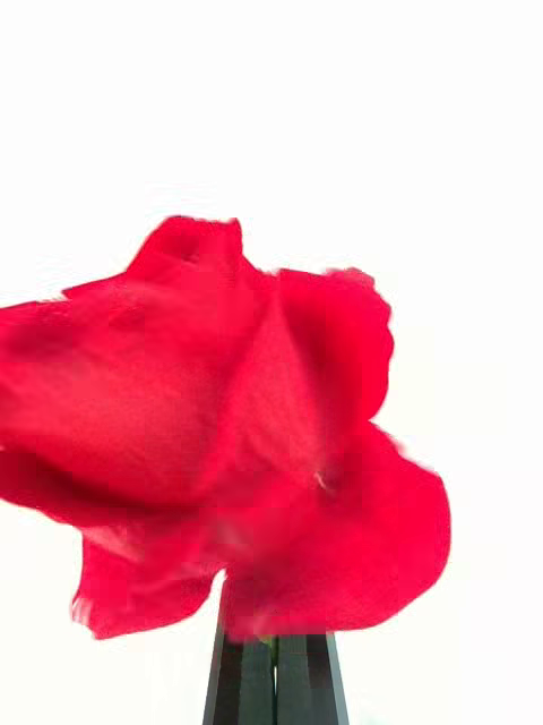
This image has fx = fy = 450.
(1) What's the depth of the surface at [27, 124] in this frame?
(A) 6.3 inches
(B) 1.7 inches
(C) 3.2 inches
Solution: (A) 6.3 inches
(2) Judge whether the surface at [482, 360] lies more than 2.8 inches away from the camera.
(A) Yes
(B) No
Solution: (A) Yes
(3) Based on this photo, what's the distance between the surface at [35, 586] and the surface at [121, 27]?
(A) 5.6 inches
(B) 1.8 inches
(C) 9.8 inches
(D) 3.2 inches
Solution: (C) 9.8 inches
(4) For this image, determine the depth of the surface at [487, 474].
(A) 17.9 inches
(B) 6.4 inches
(C) 10.7 inches
Solution: (B) 6.4 inches
(5) Roughly how far is the surface at [27, 124] from the surface at [204, 128] in the actual scene?
(A) 2.6 inches
(B) 5.2 inches
(C) 10.4 inches
(D) 20.8 inches
Solution: (A) 2.6 inches
(6) What is the Euclidean distance between the surface at [487, 474] and the surface at [227, 18]?
(A) 10.4 inches
(B) 7.0 inches
Solution: (B) 7.0 inches
(7) Find the distance between the surface at [204, 128] and the camera.
(A) 0.6 inches
(B) 1.3 inches
(C) 2.7 inches
(D) 5.8 inches
Solution: (D) 5.8 inches
